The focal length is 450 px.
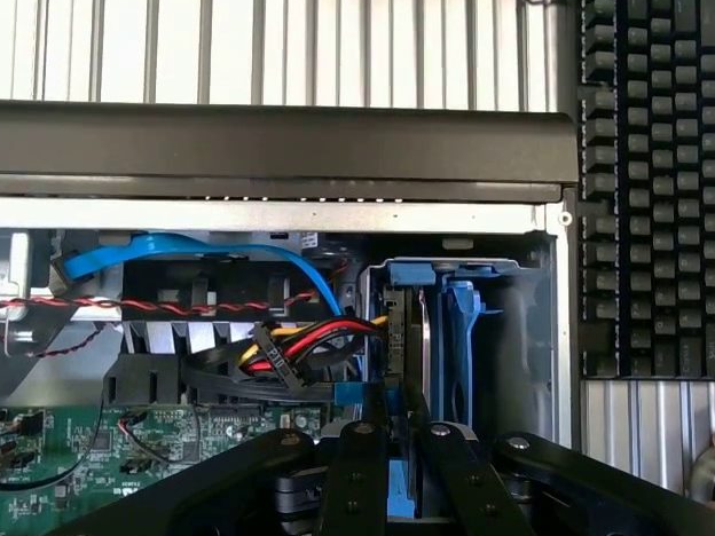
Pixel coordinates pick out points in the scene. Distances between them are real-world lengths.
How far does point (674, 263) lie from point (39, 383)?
17.61 inches

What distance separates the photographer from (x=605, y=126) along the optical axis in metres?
0.311

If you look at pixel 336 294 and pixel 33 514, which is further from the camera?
pixel 33 514

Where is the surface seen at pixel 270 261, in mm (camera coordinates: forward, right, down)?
(223, -43, -3)

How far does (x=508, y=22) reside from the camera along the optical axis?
0.351m

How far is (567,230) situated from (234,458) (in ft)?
0.444

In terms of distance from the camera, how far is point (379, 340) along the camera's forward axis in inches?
7.06

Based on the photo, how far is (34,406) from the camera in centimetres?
30.6

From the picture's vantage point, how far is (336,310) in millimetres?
218

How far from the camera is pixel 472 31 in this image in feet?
1.146

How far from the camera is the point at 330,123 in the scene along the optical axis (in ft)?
0.537

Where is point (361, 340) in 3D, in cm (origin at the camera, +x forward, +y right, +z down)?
(18.7, 0.2, 3.0)

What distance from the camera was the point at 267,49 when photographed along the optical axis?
341 mm

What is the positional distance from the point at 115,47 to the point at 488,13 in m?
0.286

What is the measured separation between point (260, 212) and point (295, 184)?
1.6 cm

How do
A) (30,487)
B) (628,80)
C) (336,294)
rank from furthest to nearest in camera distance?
1. (628,80)
2. (30,487)
3. (336,294)

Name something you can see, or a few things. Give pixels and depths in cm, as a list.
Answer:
- keyboard (657, 178): 31.2 cm
- disk (414, 349): 17.8 cm

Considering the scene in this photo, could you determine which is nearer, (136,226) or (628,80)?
(136,226)
